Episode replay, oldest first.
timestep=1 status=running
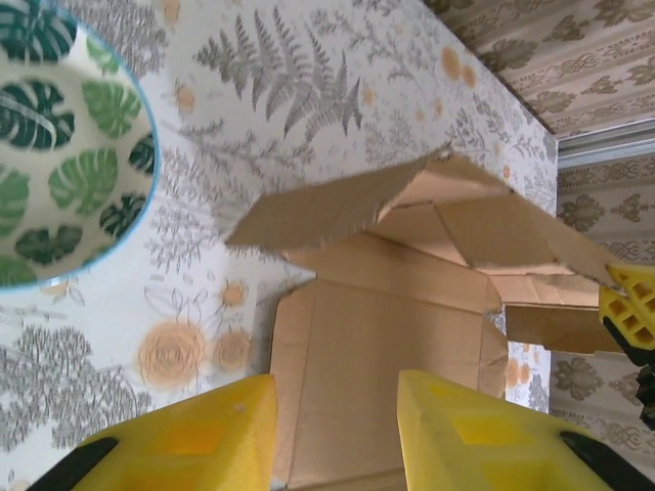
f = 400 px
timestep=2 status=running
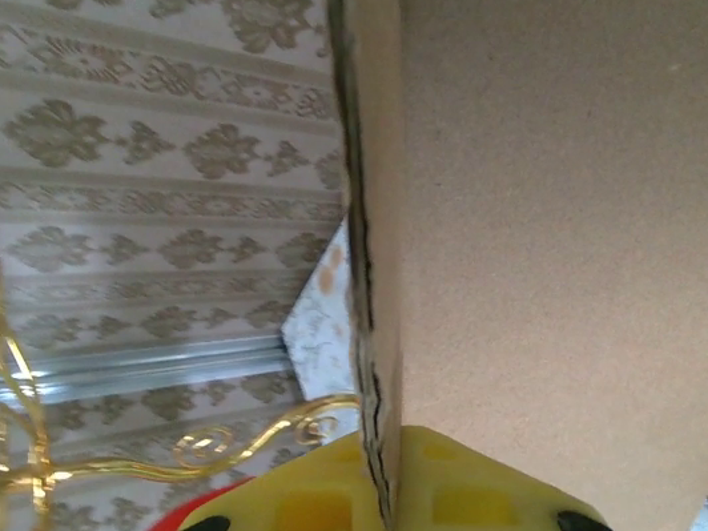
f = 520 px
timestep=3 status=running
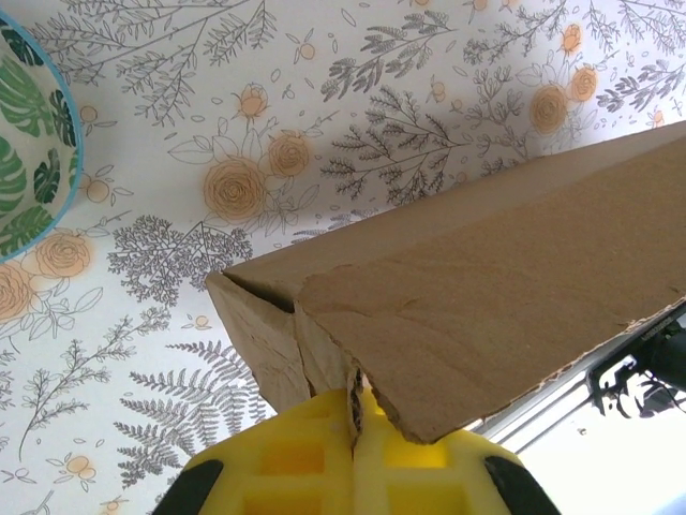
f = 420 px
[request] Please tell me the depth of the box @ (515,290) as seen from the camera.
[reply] 96 mm
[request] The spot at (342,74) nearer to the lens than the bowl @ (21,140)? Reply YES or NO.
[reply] NO
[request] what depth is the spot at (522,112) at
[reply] 333 mm
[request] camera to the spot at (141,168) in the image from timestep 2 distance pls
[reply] 484 mm
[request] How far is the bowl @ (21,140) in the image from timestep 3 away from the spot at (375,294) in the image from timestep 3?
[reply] 220 mm
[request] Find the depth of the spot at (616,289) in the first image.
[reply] 278 mm
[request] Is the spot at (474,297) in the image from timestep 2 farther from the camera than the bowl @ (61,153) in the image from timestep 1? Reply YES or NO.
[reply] NO
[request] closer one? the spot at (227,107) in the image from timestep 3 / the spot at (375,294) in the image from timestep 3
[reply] the spot at (375,294) in the image from timestep 3
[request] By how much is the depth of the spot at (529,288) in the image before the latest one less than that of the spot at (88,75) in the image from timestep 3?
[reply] 104 mm
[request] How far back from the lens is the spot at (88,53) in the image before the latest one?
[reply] 388 mm
